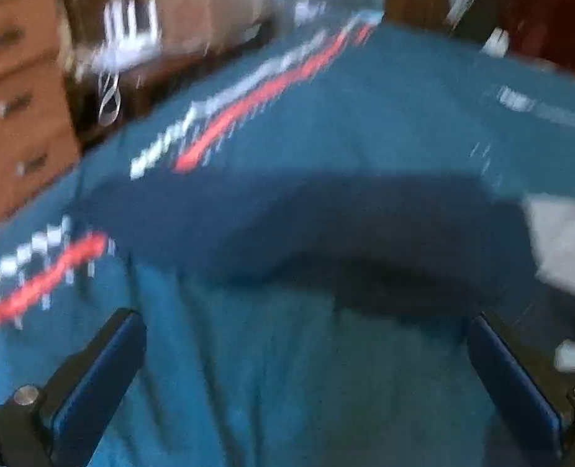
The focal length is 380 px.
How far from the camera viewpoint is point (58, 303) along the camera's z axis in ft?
0.933

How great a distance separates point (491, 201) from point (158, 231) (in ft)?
1.215

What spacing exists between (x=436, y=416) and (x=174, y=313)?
21.2cm

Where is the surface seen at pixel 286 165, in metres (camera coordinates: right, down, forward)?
(-0.001, -0.080, 0.442)

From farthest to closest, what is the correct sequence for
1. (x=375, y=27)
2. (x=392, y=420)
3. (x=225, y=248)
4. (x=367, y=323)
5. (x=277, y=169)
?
(x=375, y=27), (x=277, y=169), (x=225, y=248), (x=367, y=323), (x=392, y=420)

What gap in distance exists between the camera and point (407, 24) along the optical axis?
1723mm

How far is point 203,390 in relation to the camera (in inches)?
9.75

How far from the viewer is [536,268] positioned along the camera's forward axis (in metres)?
0.327

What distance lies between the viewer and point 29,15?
699 millimetres

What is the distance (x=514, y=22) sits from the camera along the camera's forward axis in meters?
1.150

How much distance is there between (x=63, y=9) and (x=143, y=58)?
39.1 centimetres

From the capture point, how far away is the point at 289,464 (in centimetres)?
21.2

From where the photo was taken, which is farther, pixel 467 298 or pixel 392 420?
pixel 467 298

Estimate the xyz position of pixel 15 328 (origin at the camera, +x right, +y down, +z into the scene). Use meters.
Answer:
(-0.234, 0.086, 0.261)

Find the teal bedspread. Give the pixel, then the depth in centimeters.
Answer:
(287, 417), 23.7 centimeters

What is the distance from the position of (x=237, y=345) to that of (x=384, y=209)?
0.689ft

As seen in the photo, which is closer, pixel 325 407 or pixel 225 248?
pixel 325 407

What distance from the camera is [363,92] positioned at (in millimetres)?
635
